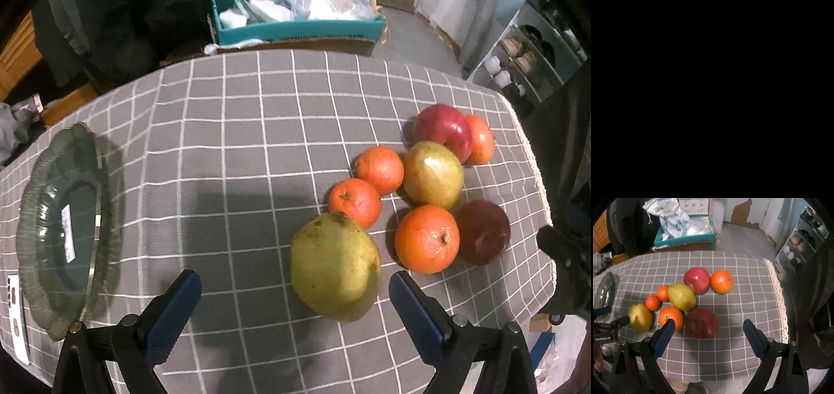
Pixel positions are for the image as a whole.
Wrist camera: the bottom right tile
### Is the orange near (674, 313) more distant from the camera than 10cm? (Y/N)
Y

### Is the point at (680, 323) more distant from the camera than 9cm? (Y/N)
Y

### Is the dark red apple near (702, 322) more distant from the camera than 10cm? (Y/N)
Y

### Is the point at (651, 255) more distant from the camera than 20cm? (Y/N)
Y

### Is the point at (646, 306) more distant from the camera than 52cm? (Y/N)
N

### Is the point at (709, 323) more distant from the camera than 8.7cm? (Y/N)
Y

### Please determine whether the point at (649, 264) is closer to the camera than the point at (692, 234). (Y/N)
Y

